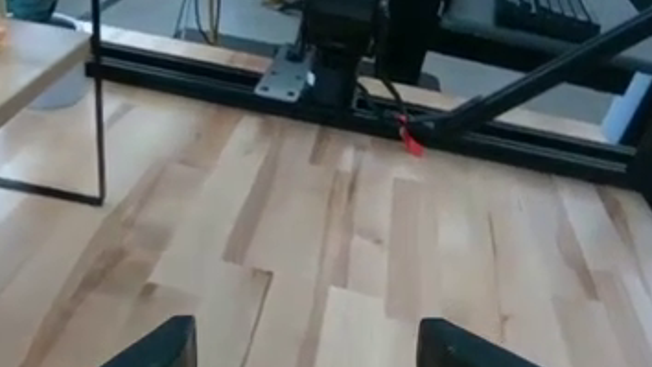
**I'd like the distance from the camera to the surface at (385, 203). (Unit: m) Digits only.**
0.575

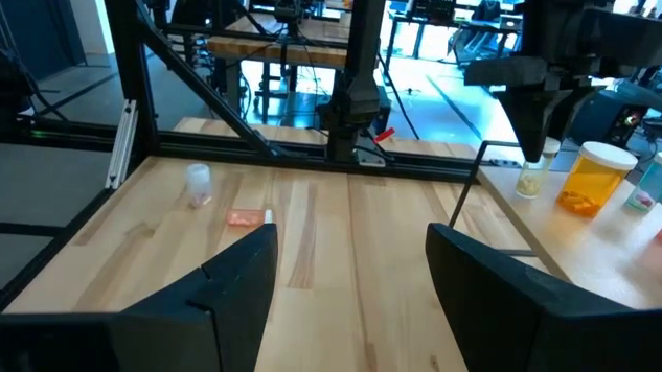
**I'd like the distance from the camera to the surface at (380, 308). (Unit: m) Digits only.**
0.400

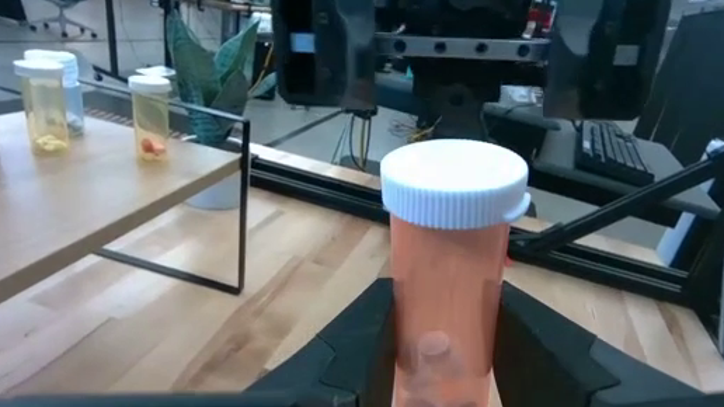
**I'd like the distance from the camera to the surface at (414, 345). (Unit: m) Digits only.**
0.084

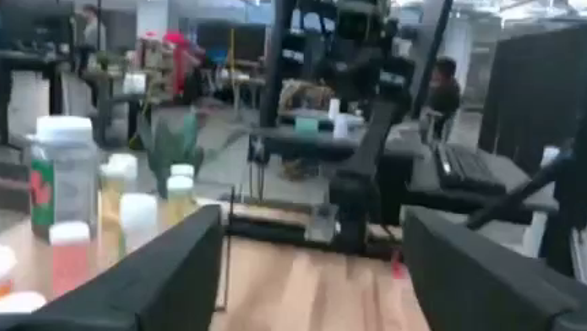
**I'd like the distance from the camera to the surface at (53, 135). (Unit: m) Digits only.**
0.403

